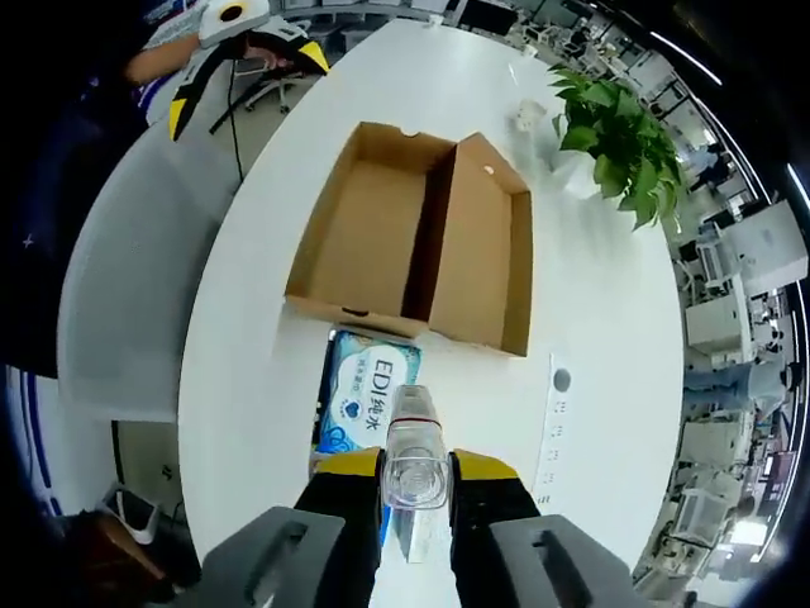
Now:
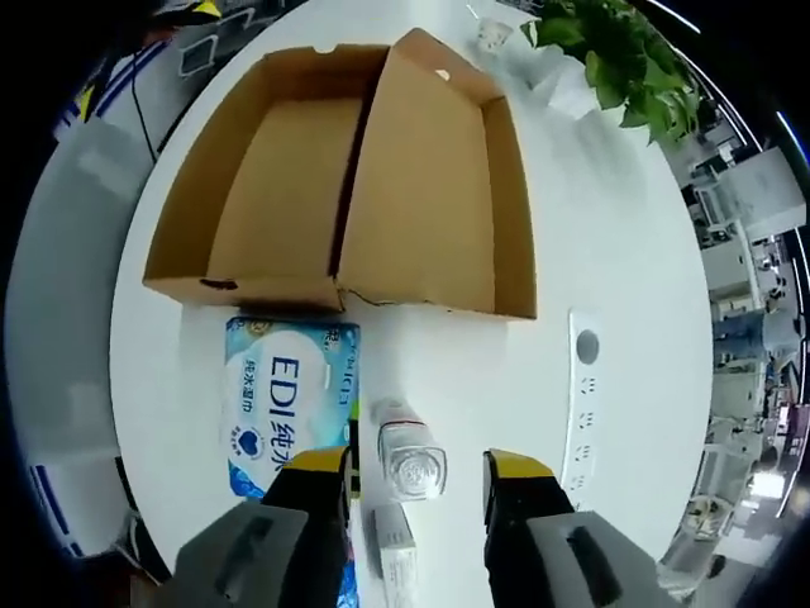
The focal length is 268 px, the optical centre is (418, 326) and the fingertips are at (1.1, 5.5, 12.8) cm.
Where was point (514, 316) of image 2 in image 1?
[512, 354]
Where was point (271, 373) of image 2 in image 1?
[375, 368]
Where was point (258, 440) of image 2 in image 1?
[360, 408]
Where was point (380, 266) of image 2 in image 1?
[445, 316]
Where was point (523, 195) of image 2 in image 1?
[530, 270]
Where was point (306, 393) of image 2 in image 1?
[394, 383]
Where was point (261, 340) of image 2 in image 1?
[369, 348]
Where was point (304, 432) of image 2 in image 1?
[390, 405]
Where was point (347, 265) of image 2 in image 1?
[434, 315]
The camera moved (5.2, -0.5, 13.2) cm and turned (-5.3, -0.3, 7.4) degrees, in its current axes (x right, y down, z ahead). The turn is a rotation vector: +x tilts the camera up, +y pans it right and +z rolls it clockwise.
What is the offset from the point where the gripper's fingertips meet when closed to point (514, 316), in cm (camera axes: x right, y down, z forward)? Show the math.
Same point in image 1: (512, 354)
Lens distortion: small
With the camera's turn undone = (512, 354) rotated by (5.3, 0.3, -7.4) degrees = (514, 317)
Parallax in y = 317 - 316 = 1 px, too small to triangulate
Depth by eye: about 21.9 cm
Right of the camera: about 8.2 cm
Down from the camera: about -0.8 cm
From the fingertips = (right, down, depth) - fingertips = (8.2, -0.8, 21.9) - (1.1, 5.5, 12.8) = (7.1, -6.3, 9.1) cm
If I closed now, would that point be between the fingertips? no
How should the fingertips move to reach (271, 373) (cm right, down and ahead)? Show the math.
Same point in image 1: (375, 368)
Lens distortion: too large to triangulate
Depth by eye: about 14.6 cm
Right of the camera: about -9.1 cm
Down from the camera: about 2.9 cm
From the fingertips = (right, down, depth) - fingertips = (-9.1, 2.9, 14.6) - (1.1, 5.5, 12.8) = (-10.2, -2.6, 1.8) cm
If I closed now, would that point be between the fingertips? no
